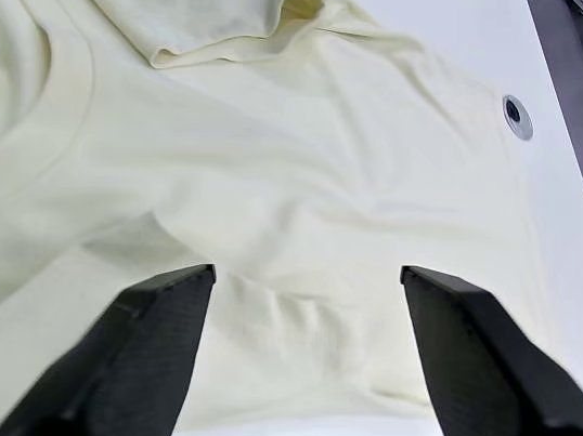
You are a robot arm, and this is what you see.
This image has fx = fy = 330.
Could you estimate how far the point at (257, 141) is from the camera (centimeters)?

about 20.9cm

distance camera the point at (126, 28)
Give it in centimeters.

about 19.3cm

Estimate how far the point at (235, 104) lies from the point at (289, 366) in the physical scene. Give it in centimeters.

about 15.8cm

Compared with the point at (394, 398), is the point at (235, 104) farther from the camera?

yep

How far do you reckon the point at (347, 309) is from the point at (394, 398) (centimeters)?

about 5.9cm

I want to know how far the point at (347, 309) is from the camera. Give it in centimeters.

about 19.0cm

